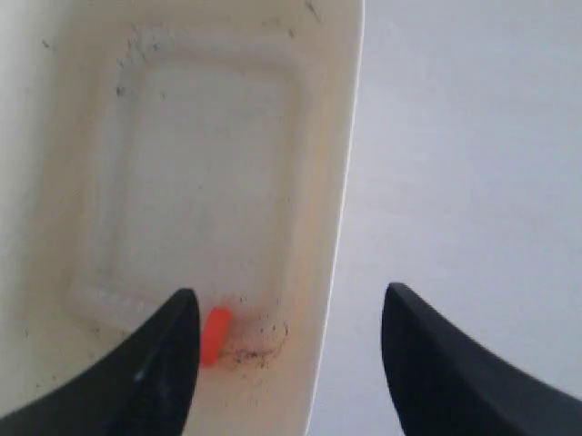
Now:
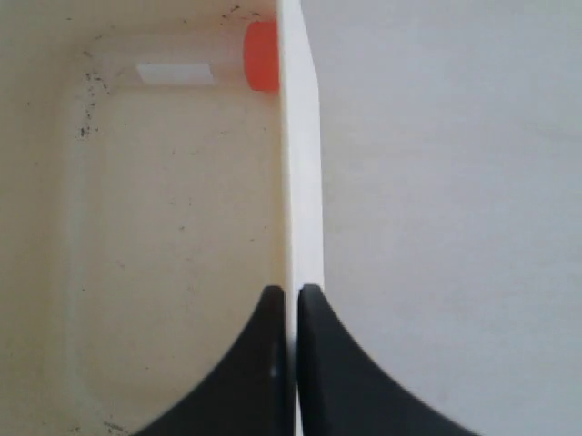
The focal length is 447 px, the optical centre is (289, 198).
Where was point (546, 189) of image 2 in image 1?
[525, 273]
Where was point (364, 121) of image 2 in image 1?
[375, 173]
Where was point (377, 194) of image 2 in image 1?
[374, 246]
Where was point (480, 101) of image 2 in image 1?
[485, 180]
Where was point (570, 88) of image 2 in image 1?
[565, 188]
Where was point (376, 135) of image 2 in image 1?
[384, 190]
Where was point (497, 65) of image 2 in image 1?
[508, 152]
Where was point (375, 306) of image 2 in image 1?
[349, 351]
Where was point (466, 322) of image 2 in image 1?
hidden
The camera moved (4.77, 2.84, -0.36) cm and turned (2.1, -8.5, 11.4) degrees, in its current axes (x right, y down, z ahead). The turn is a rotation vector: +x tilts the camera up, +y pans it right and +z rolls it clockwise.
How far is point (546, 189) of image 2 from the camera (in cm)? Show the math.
Match in image 1: (525, 273)
Lens distortion: small
Without the rotation = (525, 273) rotated by (-2.1, 8.5, -11.4) degrees = (632, 238)
Parallax in x = 632 - 546 = 86 px
Pixels from centre = 632 - 289 = 343 px
Depth = (focal length × move right - pixels from centre × move ahead) / parallax = (447 × 4.77 - 343 × (-0.36)) / 86 = (2132.19 - (-123.48)) / 86 = 2255.67 / 86 = 26.2 cm
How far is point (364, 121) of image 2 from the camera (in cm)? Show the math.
Match in image 1: (375, 173)
Lens distortion: small
Without the rotation = (375, 173) rotated by (-2.1, 8.5, -11.4) degrees = (440, 165)
Parallax in x = 440 - 364 = 76 px
Pixels from centre = 440 - 289 = 151 px
Depth = (focal length × move right - pixels from centre × move ahead) / parallax = (447 × 4.77 - 151 × (-0.36)) / 76 = (2132.19 - (-54.36)) / 76 = 2186.55 / 76 = 28.8 cm
